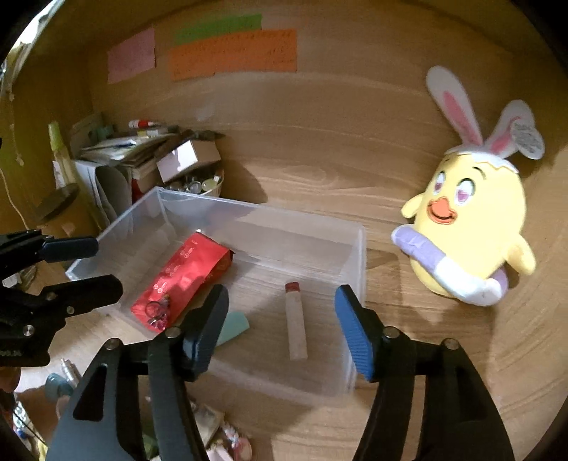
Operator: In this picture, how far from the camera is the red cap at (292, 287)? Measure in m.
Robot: 0.222 m.
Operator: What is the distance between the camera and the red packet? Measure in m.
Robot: 0.212 m.
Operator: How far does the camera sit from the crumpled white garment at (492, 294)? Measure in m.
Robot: Not in view.
